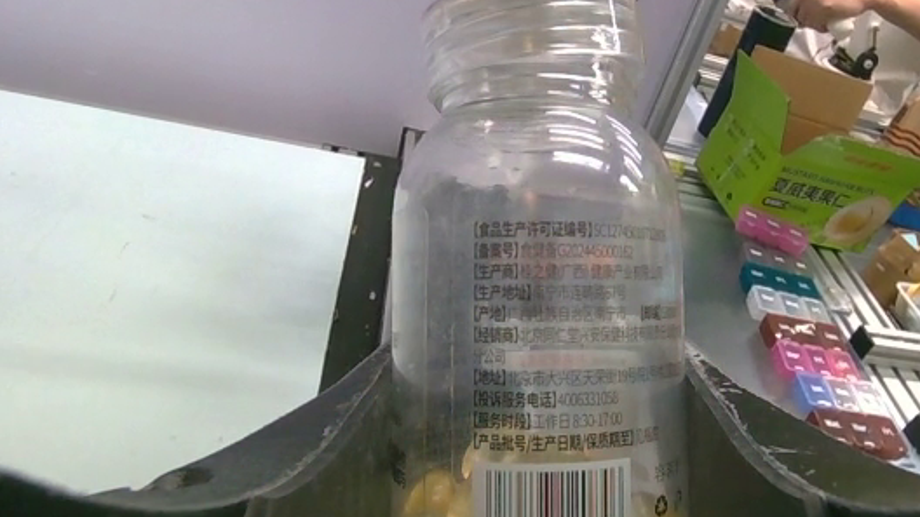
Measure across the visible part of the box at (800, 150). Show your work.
Physical size ≈ 26.1 cm
Edges: (719, 122), (914, 189)
Size in the image = √((914 − 719)² + (189 − 122)²) = 206 px
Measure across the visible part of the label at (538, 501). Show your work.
Physical size ≈ 2.3 cm
Edges: (472, 503), (629, 499)
Size in the image = √((629 − 472)² + (503 − 499)²) = 157 px
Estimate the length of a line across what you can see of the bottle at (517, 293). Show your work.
Physical size ≈ 4.8 cm
Edges: (392, 293), (682, 293)
Size in the image = 682 − 392 = 290 px
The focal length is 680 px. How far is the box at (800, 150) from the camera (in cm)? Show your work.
Distance = focal length × physical size / size in the image = 680 × 26.1 / 206 = 86.2 cm
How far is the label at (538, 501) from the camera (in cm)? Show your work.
Distance = focal length × physical size / size in the image = 680 × 2.3 / 157 = 10.0 cm
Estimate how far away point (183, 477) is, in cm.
7.5
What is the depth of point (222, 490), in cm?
6.9
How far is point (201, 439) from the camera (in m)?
0.448
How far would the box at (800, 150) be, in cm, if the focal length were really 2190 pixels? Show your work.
Distance = focal length × physical size / size in the image = 2190 × 26.1 / 206 = 277.5 cm
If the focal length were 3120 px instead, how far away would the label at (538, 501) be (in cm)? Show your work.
Distance = focal length × physical size / size in the image = 3120 × 2.3 / 157 = 45.7 cm
